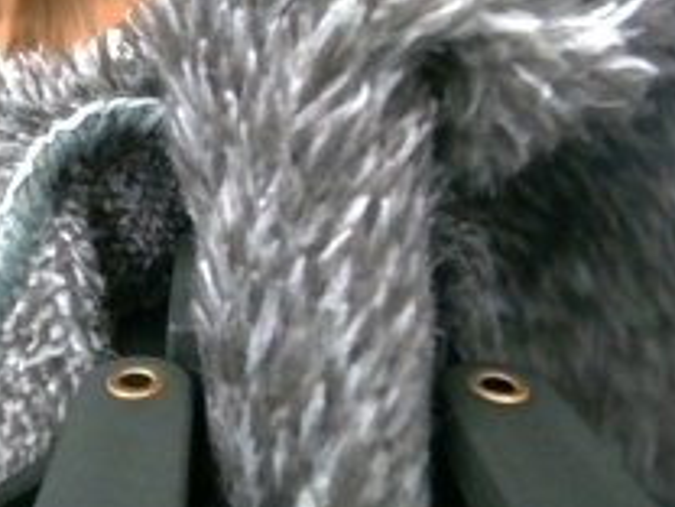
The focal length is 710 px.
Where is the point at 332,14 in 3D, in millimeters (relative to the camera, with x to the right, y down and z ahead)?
(-1, -24, 71)

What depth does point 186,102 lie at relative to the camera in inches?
2.88

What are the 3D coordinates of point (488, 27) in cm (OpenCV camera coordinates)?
(1.5, -2.3, 7.3)

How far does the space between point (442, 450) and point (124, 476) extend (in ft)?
0.108

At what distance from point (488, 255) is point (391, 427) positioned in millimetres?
41

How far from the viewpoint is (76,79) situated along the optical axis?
96 mm

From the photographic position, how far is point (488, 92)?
0.076 metres

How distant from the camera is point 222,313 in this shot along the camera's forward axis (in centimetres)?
7.1

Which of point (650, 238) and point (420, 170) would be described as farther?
point (650, 238)

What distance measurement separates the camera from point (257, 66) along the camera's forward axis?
2.80 inches

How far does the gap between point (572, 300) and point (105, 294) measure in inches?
2.55

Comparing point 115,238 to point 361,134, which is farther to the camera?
point 115,238

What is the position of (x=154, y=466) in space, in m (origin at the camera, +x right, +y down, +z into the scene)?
(-0.016, 0.019, 0.062)

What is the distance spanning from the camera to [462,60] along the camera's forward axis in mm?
75

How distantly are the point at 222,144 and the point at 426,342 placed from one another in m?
0.028

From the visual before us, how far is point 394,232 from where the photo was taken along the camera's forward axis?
0.232ft

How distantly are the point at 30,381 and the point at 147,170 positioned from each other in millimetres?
33

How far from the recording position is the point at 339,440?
0.220 feet

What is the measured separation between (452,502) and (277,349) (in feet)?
0.081

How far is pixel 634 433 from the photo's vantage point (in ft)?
0.337

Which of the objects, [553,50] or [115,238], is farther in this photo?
[115,238]
